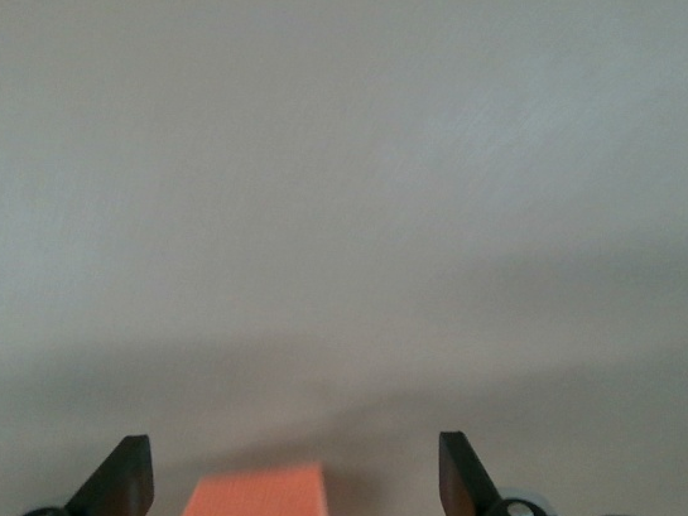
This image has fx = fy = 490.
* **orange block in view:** Yes
